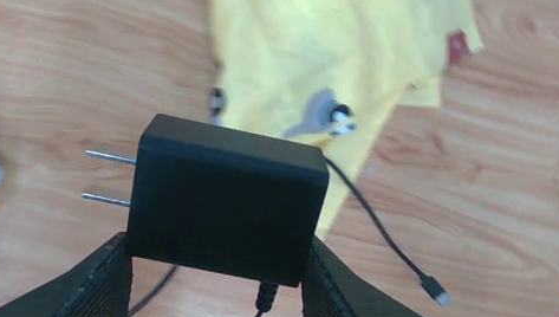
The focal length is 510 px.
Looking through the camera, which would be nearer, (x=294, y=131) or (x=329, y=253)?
(x=329, y=253)

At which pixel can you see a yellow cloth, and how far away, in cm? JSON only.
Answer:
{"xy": [332, 25], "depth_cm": 34.2}

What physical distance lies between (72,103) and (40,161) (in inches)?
1.77

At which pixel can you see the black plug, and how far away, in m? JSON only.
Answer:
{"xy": [226, 200], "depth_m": 0.127}

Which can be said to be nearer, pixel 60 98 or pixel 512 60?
pixel 60 98

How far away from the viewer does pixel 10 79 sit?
0.329 meters

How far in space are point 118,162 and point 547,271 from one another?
1.125 ft

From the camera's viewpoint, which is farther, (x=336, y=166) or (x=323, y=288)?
(x=336, y=166)

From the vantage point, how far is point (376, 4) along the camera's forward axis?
1.171ft

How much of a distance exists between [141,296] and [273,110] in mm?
156

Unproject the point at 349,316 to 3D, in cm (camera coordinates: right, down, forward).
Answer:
(1.1, 2.6, 8.5)

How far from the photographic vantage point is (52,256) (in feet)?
1.082

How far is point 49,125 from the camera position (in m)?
0.334

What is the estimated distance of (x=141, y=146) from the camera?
0.403ft

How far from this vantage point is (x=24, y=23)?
33.3 cm

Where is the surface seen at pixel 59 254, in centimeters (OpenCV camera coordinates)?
(-14.9, 6.5, 33.1)

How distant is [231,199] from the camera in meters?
0.127

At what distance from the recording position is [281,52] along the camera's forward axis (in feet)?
1.082

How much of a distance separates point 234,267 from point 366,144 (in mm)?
265
